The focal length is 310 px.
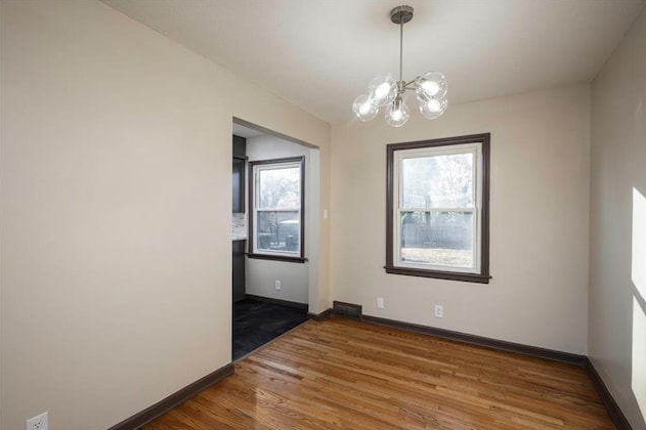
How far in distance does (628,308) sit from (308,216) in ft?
10.8

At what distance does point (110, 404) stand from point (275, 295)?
9.93 feet

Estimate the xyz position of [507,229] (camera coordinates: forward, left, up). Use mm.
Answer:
(3183, -1925, -155)

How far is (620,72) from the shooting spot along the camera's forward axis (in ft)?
7.12

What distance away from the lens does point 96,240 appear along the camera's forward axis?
182cm

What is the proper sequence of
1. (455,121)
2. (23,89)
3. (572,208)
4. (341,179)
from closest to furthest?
(23,89) < (572,208) < (455,121) < (341,179)

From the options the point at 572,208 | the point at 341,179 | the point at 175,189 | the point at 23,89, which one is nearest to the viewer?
the point at 23,89

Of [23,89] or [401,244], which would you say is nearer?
[23,89]

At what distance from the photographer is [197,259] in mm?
2438

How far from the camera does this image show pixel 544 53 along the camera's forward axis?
2.35 m

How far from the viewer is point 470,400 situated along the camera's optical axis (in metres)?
2.29

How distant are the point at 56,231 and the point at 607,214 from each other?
3.74 metres

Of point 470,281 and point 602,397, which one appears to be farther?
point 470,281

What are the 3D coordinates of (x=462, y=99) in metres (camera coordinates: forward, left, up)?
(3.29, -1.50, 1.24)

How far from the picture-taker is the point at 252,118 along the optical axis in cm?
293

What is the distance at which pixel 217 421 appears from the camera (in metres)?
2.07

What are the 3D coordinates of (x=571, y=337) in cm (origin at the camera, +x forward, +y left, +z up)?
(291, -238, -117)

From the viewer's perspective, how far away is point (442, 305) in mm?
3499

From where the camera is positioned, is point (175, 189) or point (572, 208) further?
point (572, 208)

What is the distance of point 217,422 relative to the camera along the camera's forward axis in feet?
6.76

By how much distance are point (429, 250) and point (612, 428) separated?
2.00m

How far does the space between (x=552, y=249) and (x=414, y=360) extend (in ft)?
5.70

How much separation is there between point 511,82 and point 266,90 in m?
2.33
